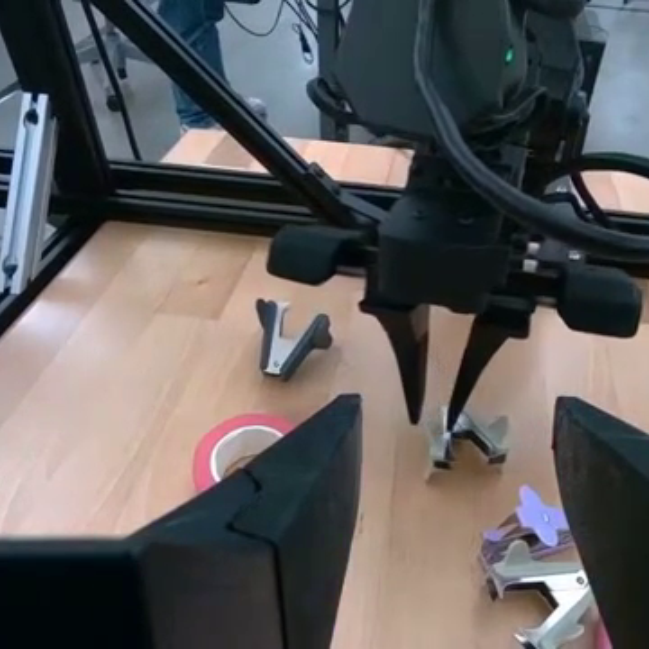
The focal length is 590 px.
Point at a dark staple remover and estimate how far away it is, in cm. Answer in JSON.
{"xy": [276, 361], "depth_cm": 37.9}
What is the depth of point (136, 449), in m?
0.337
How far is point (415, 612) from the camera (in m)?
0.280
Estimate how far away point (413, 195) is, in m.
0.253
